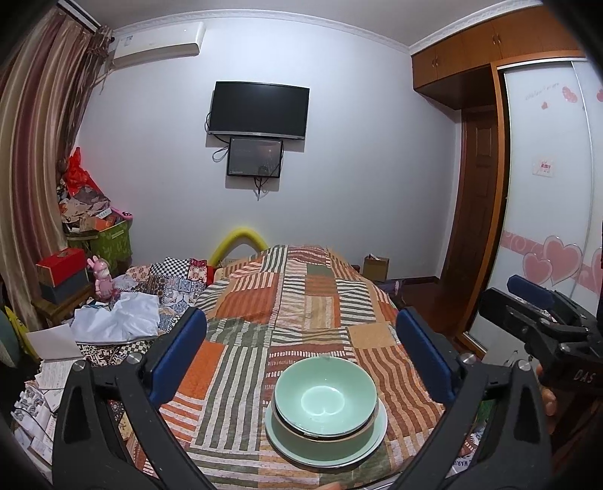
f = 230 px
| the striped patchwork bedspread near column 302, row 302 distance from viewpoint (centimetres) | 73.4 |
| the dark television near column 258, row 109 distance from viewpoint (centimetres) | 147.5 |
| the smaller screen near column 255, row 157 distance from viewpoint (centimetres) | 157.0 |
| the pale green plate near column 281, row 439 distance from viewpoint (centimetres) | 23.7 |
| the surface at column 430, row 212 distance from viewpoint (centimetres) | 212.2 |
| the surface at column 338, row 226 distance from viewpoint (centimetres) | 193.7 |
